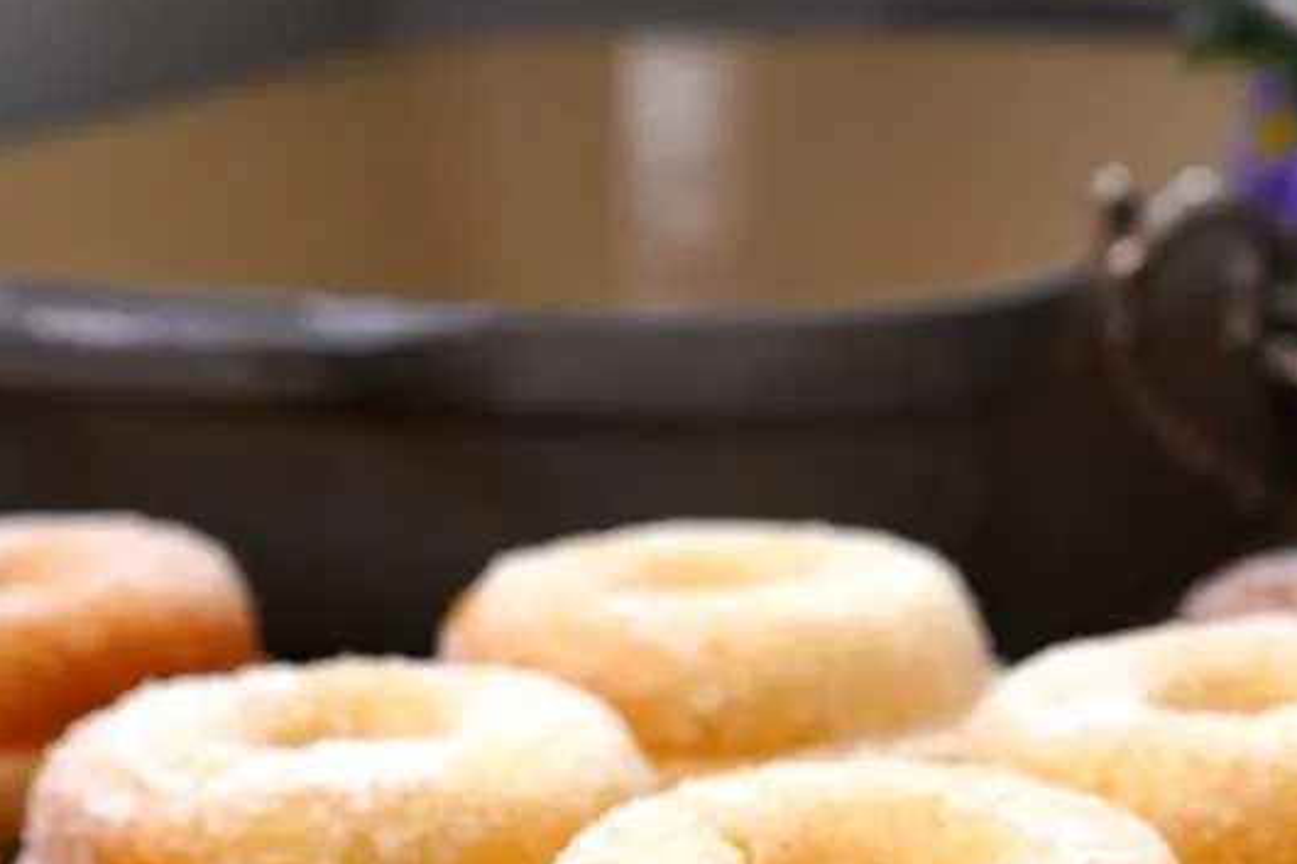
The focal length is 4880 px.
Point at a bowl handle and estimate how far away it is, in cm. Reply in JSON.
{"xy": [1136, 312], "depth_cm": 72.0}
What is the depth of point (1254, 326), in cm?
73.6
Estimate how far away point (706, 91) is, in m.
0.878
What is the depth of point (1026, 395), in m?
0.705
